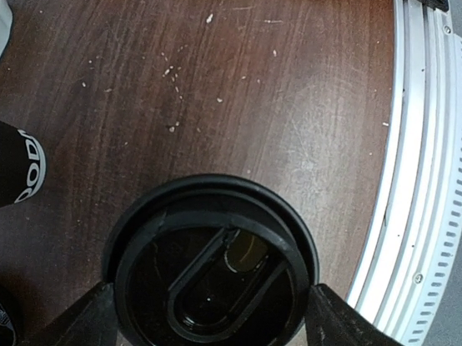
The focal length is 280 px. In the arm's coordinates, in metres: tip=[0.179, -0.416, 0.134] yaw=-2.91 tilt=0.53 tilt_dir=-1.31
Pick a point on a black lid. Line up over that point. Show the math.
Black lid: pixel (212, 262)
Spot straight below the gripper: (212, 301)
Offset right in the picture ≈ 0.000 m
Offset up in the picture ≈ 0.016 m
Picture right, in the arm's axes = (cos(yaw), sin(yaw)) = (cos(-2.91), sin(-2.91)) = (-0.973, -0.230)
Picture up, in the arm's axes = (-sin(yaw), cos(yaw)) = (0.230, -0.973)
Move = offset right × picture right + offset up × picture up = 0.000 × (-0.973, -0.230) + 0.016 × (0.230, -0.973) = (0.004, -0.016) m
Target = tip + move = (0.179, -0.416) + (0.004, -0.016) = (0.183, -0.432) m
Length of the move = √(0.004² + (-0.016)²) = 0.016 m
Lined up to begin with (within 0.02 m)? 0.016 < 0.02, so yes
